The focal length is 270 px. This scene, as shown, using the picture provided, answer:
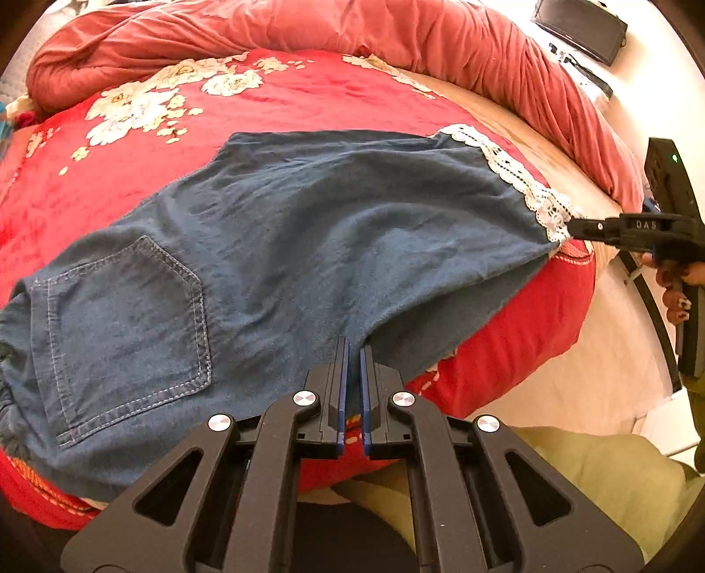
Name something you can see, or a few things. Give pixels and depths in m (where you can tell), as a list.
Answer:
- pink quilt (308, 31)
- red floral blanket (131, 185): 0.178 m
- blue pants (282, 246): 0.159 m

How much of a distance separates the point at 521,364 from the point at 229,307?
0.731 feet

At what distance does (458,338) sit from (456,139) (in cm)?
22.3

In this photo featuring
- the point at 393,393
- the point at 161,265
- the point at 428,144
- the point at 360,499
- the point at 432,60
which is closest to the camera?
the point at 393,393

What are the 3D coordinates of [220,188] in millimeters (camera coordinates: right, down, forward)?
(-97, -69, 177)

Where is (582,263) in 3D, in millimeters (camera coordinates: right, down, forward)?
(285, -22, 245)

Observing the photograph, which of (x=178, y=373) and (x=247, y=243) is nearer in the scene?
(x=178, y=373)

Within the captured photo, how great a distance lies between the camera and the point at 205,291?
0.133 metres

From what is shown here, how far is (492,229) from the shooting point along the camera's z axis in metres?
0.204

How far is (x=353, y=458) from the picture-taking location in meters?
0.129

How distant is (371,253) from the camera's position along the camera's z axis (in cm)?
16.7

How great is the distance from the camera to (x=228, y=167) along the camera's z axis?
0.611ft

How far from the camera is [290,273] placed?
0.501ft

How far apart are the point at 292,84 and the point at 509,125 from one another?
47.8cm

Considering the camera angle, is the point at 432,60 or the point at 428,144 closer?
the point at 428,144

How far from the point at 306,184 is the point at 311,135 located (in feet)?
0.294

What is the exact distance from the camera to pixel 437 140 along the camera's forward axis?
0.259 meters

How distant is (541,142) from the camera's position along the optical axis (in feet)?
1.603
